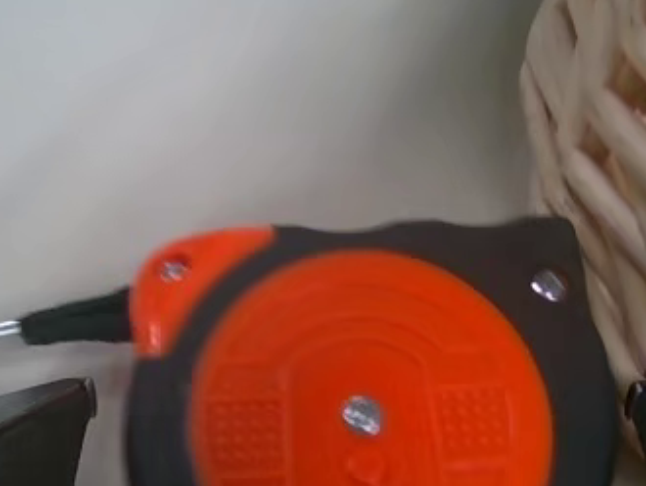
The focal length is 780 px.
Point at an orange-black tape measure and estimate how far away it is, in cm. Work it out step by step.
Position in the image: (370, 416)
Opposite edges: (128, 456), (616, 438)
Size in pixels = √((616 − 128)² + (456 − 438)²) = 488 px
Physical size ≈ 5.4 cm
Distance = focal length × physical size / size in pixels = 780 × 5.4 / 488 = 8.6 cm
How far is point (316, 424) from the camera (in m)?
0.083
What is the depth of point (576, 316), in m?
0.091
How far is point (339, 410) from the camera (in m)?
0.084
